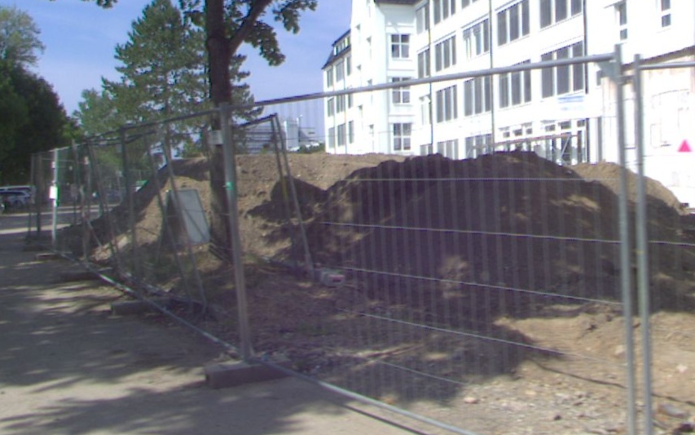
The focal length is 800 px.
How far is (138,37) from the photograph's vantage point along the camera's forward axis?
237 ft

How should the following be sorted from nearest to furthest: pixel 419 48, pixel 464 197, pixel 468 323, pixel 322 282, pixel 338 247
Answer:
1. pixel 468 323
2. pixel 322 282
3. pixel 464 197
4. pixel 338 247
5. pixel 419 48

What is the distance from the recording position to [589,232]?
38.4 feet

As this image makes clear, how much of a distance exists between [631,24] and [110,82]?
5107 centimetres

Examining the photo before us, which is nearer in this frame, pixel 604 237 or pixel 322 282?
pixel 322 282

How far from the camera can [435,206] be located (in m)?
12.7

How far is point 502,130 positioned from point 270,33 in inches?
1678

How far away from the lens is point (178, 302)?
30.8ft

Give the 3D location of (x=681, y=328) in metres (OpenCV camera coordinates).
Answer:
(3.36, 1.07, 7.76)

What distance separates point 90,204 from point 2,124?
48024 millimetres

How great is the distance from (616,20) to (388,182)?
943 inches

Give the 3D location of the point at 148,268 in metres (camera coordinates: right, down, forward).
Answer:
(-2.53, 0.63, 10.71)

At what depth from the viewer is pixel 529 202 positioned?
12.0 metres

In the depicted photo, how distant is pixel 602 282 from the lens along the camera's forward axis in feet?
34.7

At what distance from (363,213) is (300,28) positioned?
12.8 feet

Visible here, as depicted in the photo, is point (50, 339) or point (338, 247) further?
point (338, 247)

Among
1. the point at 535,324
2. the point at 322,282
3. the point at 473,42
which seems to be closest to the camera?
the point at 535,324

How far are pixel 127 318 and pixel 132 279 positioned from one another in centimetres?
188

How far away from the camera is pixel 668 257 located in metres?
11.6

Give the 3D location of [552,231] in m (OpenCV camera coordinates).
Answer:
(3.06, 0.20, 11.59)

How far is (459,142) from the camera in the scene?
6304 centimetres

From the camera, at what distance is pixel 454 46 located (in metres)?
64.3

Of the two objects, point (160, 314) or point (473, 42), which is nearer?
point (160, 314)
